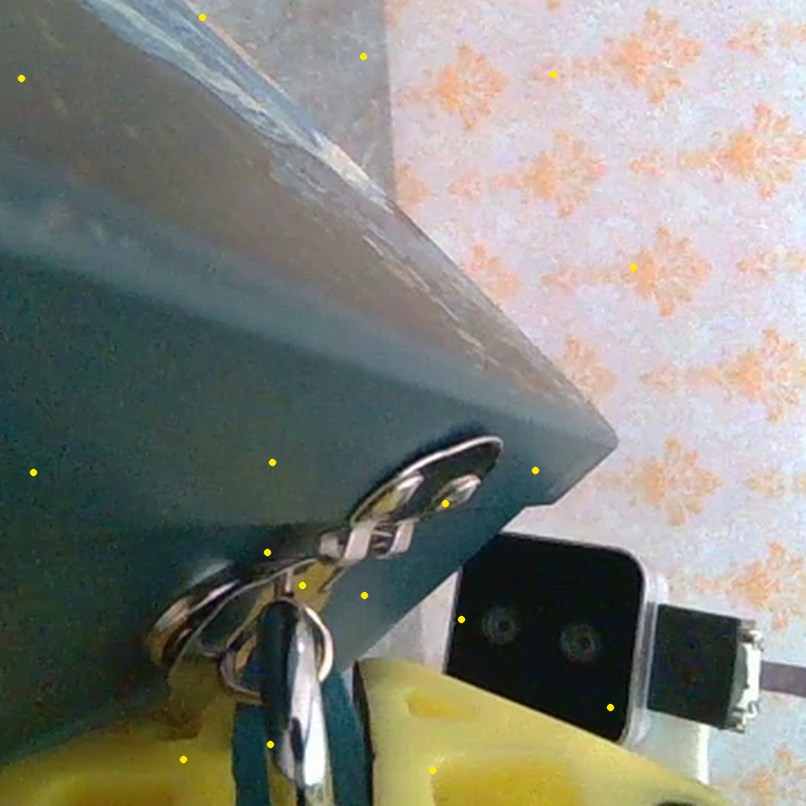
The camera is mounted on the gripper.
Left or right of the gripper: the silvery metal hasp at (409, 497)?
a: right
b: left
a
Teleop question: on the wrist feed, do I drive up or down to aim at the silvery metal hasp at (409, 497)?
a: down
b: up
b
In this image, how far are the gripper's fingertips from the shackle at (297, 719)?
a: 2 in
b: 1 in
b
